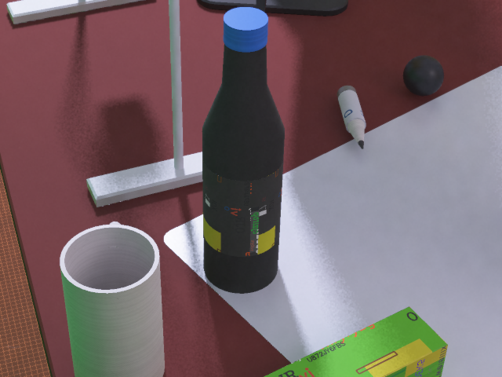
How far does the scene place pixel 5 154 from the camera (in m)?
0.96

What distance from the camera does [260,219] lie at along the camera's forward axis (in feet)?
2.57

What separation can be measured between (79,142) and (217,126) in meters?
0.27

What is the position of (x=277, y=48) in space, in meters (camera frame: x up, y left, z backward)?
(0.147, -0.028, -1.105)

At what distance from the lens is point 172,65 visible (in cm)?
85.9

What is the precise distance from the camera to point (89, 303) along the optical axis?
682 mm

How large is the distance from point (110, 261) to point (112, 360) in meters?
0.07

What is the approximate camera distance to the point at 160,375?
75.8 cm

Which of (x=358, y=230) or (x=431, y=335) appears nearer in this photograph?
(x=431, y=335)

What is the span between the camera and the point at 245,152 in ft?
2.43

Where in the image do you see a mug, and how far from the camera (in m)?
(114, 316), 0.688 m

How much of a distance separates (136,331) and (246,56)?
198 millimetres

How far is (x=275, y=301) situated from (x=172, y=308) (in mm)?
80

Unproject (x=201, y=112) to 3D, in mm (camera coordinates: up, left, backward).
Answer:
(73, 47, -1015)

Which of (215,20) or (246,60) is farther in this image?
(215,20)

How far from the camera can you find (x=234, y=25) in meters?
0.70

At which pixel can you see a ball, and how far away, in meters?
[423, 75], 1.015 meters

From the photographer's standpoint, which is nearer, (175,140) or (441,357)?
(441,357)

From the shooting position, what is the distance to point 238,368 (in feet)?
2.53
